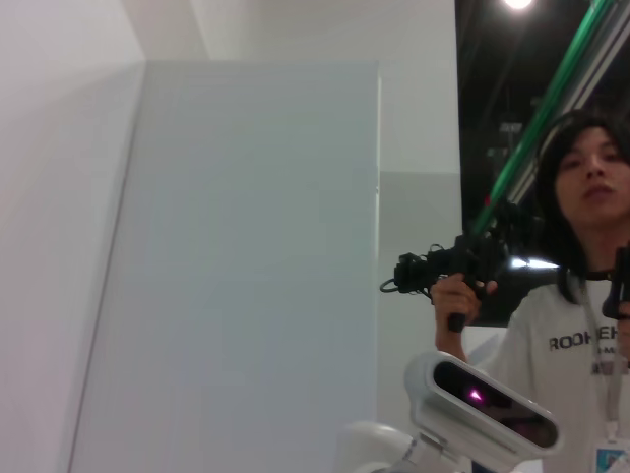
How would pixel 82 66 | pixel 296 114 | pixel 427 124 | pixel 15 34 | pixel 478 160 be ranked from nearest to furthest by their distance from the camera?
1. pixel 15 34
2. pixel 82 66
3. pixel 296 114
4. pixel 427 124
5. pixel 478 160

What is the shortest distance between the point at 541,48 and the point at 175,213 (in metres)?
3.11

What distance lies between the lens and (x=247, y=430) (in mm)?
789

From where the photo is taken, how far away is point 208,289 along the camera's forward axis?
0.85 m

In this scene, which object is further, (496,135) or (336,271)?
(496,135)

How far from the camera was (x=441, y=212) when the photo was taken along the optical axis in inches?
71.22

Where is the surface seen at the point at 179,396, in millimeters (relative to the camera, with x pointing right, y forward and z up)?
(-176, 805, -208)

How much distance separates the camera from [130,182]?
0.91 m

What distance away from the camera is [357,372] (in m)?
0.81

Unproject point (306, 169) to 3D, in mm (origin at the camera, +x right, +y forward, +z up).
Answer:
(-13, 895, 97)

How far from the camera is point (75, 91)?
756 mm

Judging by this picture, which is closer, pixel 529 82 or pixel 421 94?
pixel 421 94

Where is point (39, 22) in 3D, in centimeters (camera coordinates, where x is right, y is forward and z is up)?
(-29.3, 66.5, 22.7)

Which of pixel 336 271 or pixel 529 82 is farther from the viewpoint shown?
pixel 529 82

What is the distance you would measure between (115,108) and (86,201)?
156 millimetres

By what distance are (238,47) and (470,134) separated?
2767 mm

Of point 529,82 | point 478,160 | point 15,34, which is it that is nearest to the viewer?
point 15,34

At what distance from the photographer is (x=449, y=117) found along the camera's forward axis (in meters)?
1.92

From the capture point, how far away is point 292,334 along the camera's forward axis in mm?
823

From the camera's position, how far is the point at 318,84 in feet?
3.08

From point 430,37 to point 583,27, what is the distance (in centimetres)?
114.9

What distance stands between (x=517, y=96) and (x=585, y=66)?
0.97 metres

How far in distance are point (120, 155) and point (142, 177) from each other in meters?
0.04
